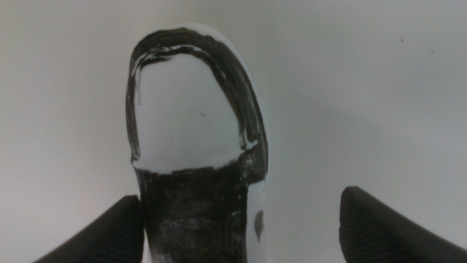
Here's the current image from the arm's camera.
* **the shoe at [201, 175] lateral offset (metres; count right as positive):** -0.015
